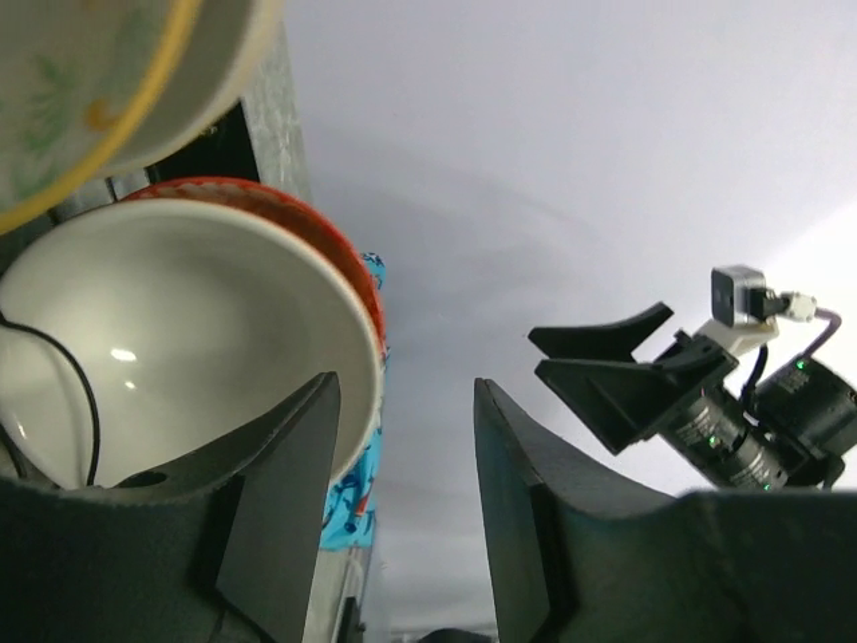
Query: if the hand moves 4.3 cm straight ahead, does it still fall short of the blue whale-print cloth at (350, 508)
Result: Yep.
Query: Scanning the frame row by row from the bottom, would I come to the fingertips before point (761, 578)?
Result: Nope.
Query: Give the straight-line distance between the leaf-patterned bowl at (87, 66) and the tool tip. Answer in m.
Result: 0.101 m.
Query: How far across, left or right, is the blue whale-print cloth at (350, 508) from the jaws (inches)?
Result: Left 2.7 in.
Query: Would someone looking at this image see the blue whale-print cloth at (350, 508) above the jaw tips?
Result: Nope.
